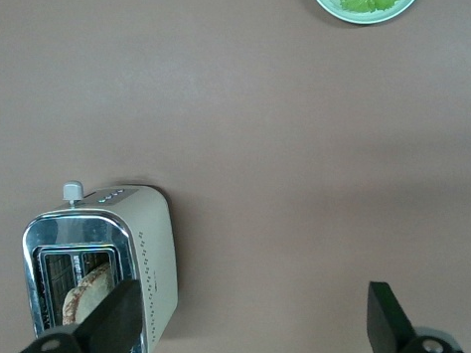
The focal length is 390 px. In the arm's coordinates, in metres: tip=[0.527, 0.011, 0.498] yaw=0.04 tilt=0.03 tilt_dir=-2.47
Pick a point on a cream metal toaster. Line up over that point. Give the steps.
Cream metal toaster: pixel (114, 230)
Spot straight below the gripper: (278, 165)
Offset right in the image ≈ -0.214 m
Offset up in the image ≈ -0.061 m
Image right, in the arm's axes = (cos(yaw), sin(yaw)) = (cos(0.04), sin(0.04)) = (0.999, 0.040)
Image up, in the arm's axes = (-sin(yaw), cos(yaw)) = (-0.040, 0.999)
Move = offset right · image right + offset up · image up = -0.214 · (0.999, 0.040) + (-0.061) · (-0.040, 0.999) = (-0.211, -0.069) m
Goal = tip + move = (0.527, 0.011) + (-0.211, -0.069) = (0.316, -0.058) m
Distance to move = √((-0.211)² + (-0.069)²) = 0.222 m
Lined up already (within 0.02 m)? 0.222 ≥ 0.02, so no
